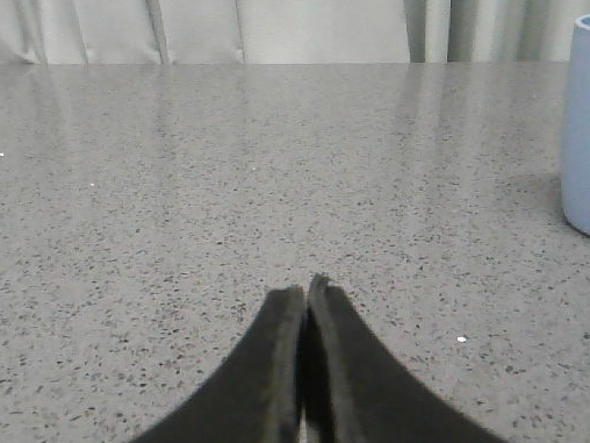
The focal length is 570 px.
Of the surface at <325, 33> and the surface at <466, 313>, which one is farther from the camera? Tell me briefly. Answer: I'd go with the surface at <325, 33>.
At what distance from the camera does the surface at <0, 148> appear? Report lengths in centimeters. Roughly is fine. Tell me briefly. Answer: That's 43 cm.
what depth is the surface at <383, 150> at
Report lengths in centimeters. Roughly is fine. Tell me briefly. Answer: I'd say 41 cm.
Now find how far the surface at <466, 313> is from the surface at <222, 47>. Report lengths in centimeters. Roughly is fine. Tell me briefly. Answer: Somewhere around 50 cm.
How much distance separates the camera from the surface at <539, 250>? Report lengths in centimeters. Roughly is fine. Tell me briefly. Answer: Estimated at 29 cm.
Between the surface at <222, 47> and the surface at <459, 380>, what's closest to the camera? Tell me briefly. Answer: I'd say the surface at <459, 380>.
